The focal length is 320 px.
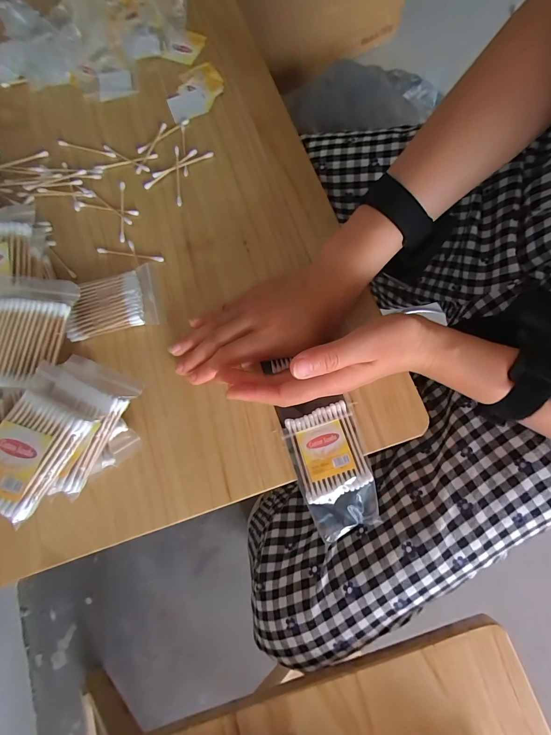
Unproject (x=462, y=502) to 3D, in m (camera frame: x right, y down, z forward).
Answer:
(0.148, 0.107, 0.251)

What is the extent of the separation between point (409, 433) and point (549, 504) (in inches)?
4.35

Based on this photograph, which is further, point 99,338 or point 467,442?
point 99,338

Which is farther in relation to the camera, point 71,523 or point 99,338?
point 99,338

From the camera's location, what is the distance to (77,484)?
0.727 feet

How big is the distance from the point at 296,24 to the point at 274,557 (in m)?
1.42

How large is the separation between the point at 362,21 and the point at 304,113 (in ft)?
2.35

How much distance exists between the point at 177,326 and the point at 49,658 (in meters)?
0.86

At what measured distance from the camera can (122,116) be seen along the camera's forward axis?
15.28 inches

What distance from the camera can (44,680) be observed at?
0.67 m

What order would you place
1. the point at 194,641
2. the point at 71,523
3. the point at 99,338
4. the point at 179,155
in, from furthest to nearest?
the point at 194,641
the point at 179,155
the point at 99,338
the point at 71,523

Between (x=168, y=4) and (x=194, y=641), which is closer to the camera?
(x=168, y=4)

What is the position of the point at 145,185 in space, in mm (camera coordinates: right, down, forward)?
(-145, -204, 355)

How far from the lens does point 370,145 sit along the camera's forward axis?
13.53 inches

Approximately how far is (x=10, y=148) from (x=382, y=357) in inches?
19.81

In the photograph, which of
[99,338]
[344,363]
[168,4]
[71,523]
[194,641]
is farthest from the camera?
[194,641]

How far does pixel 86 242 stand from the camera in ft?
1.12

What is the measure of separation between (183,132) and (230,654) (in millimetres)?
966

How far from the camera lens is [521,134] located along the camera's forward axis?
0.743 feet

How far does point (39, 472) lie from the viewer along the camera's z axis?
0.673 feet

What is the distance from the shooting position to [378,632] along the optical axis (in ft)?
0.81

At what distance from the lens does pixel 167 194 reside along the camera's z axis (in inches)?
13.99

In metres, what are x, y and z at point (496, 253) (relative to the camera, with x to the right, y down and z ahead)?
(0.206, -0.106, 0.295)
